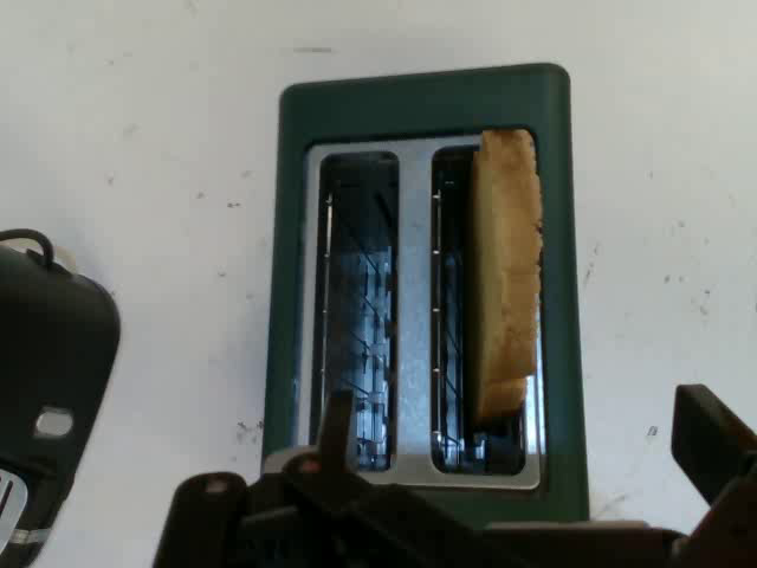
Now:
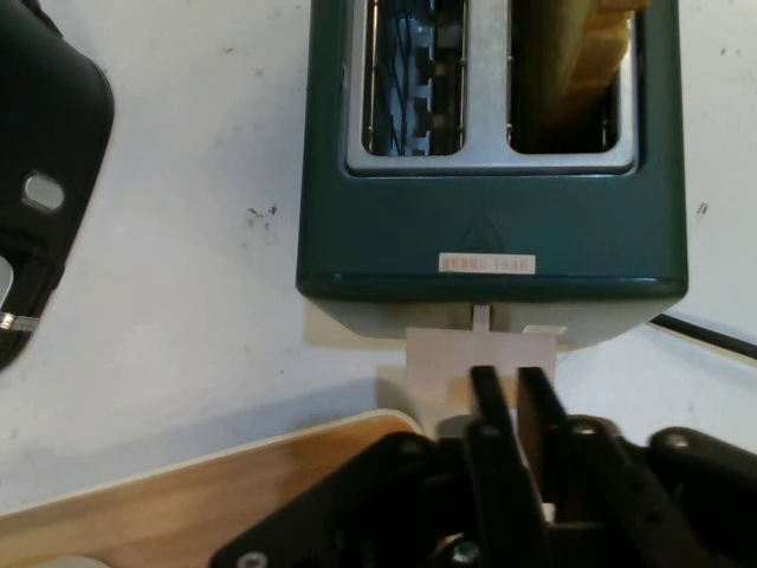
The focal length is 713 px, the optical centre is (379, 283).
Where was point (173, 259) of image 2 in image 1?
[170, 472]
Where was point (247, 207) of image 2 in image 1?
[237, 421]
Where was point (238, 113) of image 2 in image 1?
[230, 332]
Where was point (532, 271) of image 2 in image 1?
out of view
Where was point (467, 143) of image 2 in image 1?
[397, 462]
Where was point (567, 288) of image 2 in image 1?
out of view
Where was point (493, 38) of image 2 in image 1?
[420, 363]
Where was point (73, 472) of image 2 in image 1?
out of view
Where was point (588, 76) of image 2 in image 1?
[500, 404]
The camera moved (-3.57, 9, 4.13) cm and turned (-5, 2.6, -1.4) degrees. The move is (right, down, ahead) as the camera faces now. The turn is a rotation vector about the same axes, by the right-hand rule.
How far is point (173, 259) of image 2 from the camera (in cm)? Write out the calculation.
Match in image 1: (170, 472)
Lens distortion: small
Corrected for the turn = (170, 472) rotated by (5, -2.6, 1.4) degrees = (135, 403)
Shift in y = 403 − 259 = 144 px
Pixels from centre = 403 − 283 = 120 px
Depth = (focal length × move down − pixels from centre × move ahead) / shift = (713 × 9 − 120 × 4.13) / 144 = (6417 − 495.6) / 144 = 5921.4 / 144 = 41.1 cm
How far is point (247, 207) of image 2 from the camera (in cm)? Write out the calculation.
Match in image 1: (237, 421)
Lens distortion: small
Corrected for the turn = (237, 421) rotated by (5, -2.6, 1.4) degrees = (202, 355)
Shift in y = 355 − 207 = 148 px
Pixels from centre = 355 − 283 = 72 px
Depth = (focal length × move down − pixels from centre × move ahead) / shift = (713 × 9 − 72 × 4.13) / 148 = (6417 − 297.36) / 148 = 6119.64 / 148 = 41.3 cm
